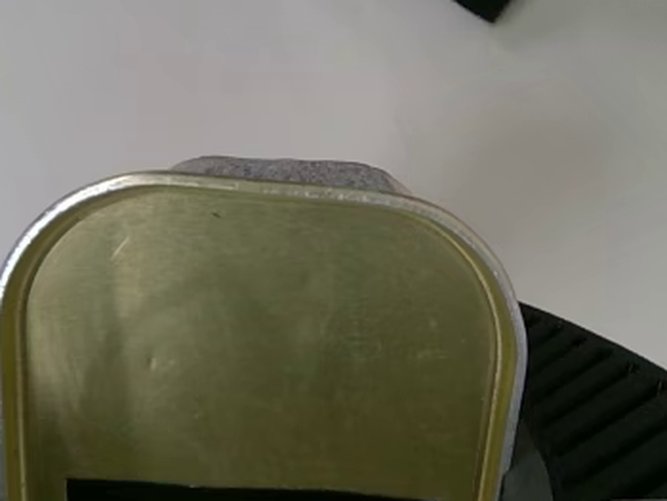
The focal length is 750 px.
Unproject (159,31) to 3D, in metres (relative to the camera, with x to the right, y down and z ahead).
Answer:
(-0.058, -0.072, 0.247)

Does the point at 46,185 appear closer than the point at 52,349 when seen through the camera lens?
No

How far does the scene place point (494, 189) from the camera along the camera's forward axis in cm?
25.1

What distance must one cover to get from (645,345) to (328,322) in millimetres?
204

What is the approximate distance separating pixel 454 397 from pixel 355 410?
1.1 centimetres

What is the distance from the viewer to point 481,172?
0.251 meters

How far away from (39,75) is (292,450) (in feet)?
0.671

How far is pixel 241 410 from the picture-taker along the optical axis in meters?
0.081

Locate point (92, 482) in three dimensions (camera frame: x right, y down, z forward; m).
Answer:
(-0.027, 0.026, 0.081)

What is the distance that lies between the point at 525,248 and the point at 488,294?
0.583 ft

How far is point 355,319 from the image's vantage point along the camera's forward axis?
0.080 m

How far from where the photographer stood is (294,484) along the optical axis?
0.083 metres

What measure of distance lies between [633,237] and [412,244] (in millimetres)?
197

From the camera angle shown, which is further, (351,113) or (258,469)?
(351,113)

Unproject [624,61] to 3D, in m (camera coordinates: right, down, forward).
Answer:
(0.097, -0.063, 0.252)

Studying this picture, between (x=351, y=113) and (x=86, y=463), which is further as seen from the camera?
(x=351, y=113)

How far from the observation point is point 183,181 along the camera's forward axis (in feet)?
0.252

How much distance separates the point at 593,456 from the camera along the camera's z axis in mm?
79

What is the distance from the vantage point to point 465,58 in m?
0.250

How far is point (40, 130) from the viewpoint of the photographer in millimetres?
246
